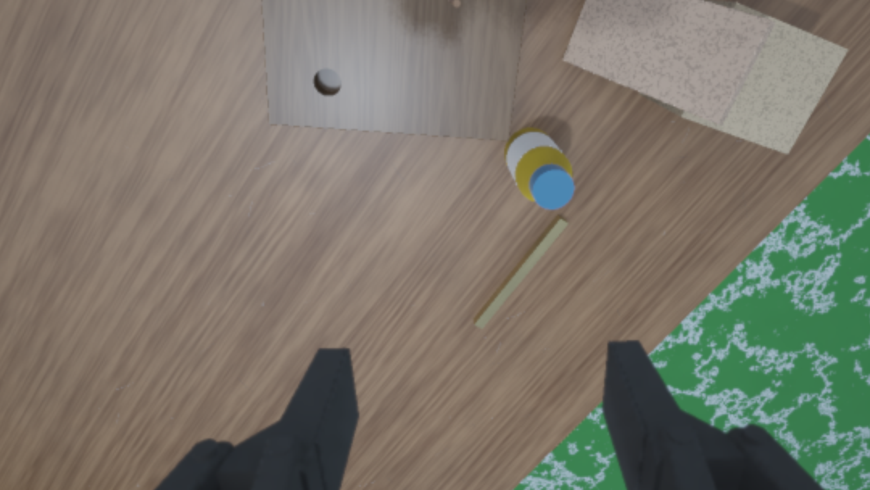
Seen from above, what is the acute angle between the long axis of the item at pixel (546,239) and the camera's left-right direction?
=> 56 deg
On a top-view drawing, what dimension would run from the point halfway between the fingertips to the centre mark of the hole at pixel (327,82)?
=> 8cm
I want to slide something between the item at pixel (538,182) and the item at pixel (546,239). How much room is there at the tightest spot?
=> 4cm
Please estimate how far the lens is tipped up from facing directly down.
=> 27 deg
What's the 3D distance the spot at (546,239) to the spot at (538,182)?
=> 12cm
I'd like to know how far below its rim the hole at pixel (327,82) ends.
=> 2cm
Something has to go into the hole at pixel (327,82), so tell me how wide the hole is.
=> 2cm
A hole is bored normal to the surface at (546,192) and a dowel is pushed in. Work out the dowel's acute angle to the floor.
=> 90 deg
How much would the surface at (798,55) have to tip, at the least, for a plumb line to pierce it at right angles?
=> 0 deg
